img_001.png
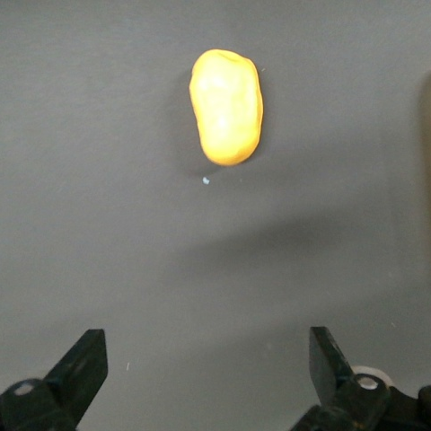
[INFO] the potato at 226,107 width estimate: 5.7 centimeters
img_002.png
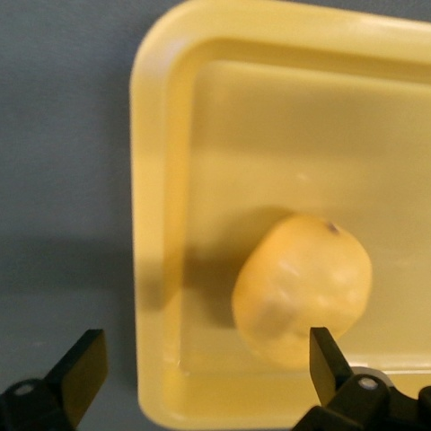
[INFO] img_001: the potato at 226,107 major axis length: 9.3 centimeters
